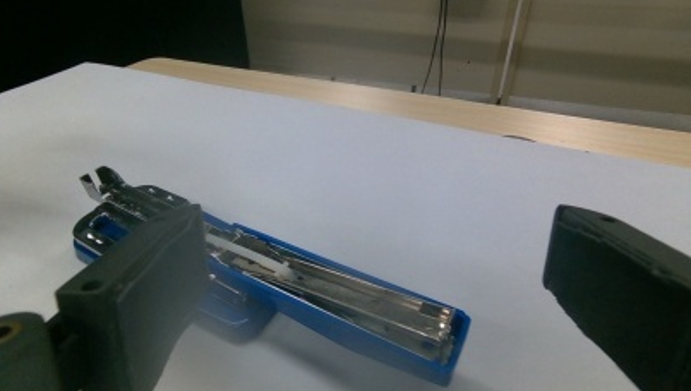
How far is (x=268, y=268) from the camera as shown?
0.155 metres

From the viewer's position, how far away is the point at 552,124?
0.346m

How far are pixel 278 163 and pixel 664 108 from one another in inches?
54.94

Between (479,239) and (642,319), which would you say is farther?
(479,239)

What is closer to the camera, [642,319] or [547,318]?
[642,319]

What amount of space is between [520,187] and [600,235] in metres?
0.175

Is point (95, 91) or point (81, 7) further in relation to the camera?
point (81, 7)

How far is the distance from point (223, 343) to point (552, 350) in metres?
0.140

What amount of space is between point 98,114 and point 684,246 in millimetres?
466

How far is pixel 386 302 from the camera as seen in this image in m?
0.133

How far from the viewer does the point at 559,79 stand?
124.2 centimetres

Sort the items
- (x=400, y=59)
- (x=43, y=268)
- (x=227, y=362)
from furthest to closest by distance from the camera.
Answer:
(x=400, y=59), (x=43, y=268), (x=227, y=362)

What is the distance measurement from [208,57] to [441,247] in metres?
1.130

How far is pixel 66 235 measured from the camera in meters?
0.225

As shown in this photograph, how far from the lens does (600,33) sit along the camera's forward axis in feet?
3.711

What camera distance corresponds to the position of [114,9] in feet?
2.758

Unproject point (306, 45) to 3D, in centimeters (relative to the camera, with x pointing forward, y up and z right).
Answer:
(148.4, 60.0, -15.8)

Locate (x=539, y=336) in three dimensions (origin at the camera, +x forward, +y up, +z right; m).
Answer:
(0.159, -0.060, 0.083)

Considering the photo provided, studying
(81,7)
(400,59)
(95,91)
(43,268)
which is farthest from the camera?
(400,59)

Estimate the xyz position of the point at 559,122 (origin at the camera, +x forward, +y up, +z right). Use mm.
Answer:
(347, 68, 199)

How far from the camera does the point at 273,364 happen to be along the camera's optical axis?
155mm

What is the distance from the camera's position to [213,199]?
0.808 ft

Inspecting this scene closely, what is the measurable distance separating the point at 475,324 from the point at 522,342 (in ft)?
0.063
